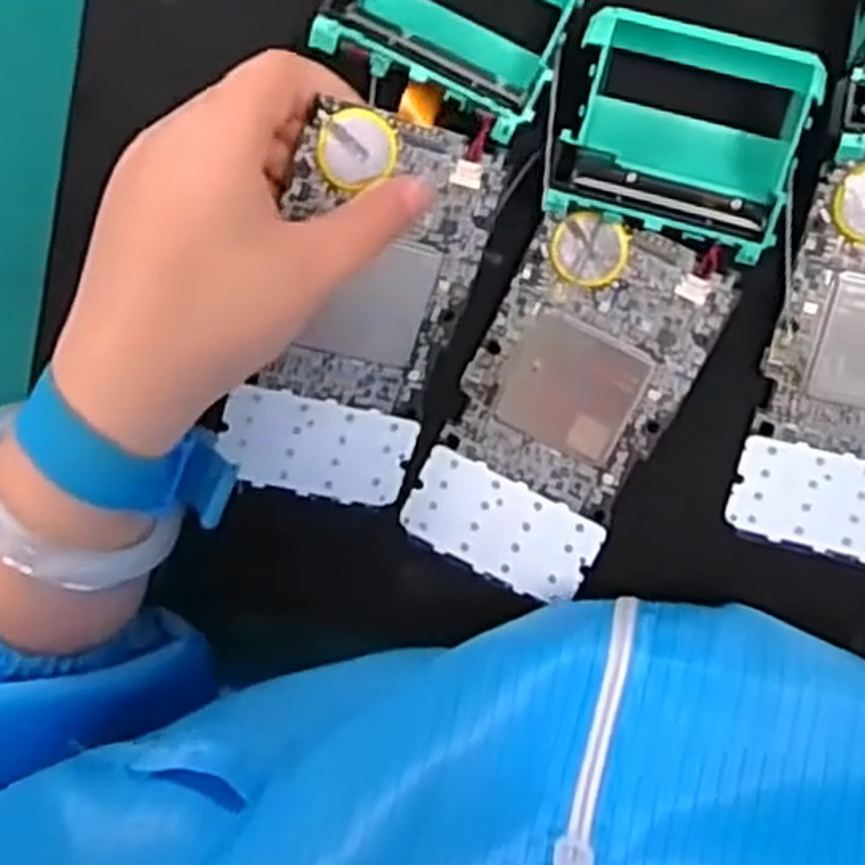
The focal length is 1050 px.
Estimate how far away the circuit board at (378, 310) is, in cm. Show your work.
Edges: (413, 128), (299, 495)
Real size ≈ 12.5 cm
Size in pixels = √((413 - 299)² + (495 - 128)²) = 384 px
Distance from the camera = focal length · real size / size in pixels = 1050 · 12.5 / 384 = 34.2 cm
